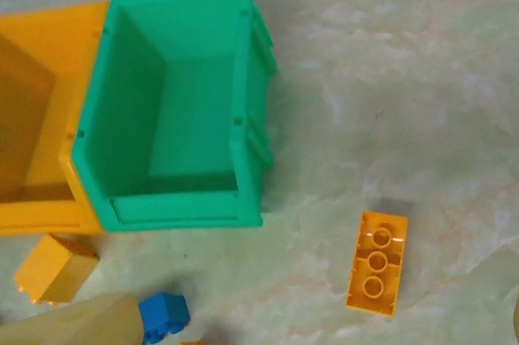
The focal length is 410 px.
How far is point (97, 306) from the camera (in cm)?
8.3
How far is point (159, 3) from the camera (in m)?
0.322
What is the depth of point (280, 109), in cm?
35.2
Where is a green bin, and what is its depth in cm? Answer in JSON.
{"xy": [180, 208], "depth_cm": 28.8}
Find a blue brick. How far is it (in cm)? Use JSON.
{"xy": [163, 315], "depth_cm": 26.9}
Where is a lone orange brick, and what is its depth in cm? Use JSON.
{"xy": [378, 261], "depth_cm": 27.3}
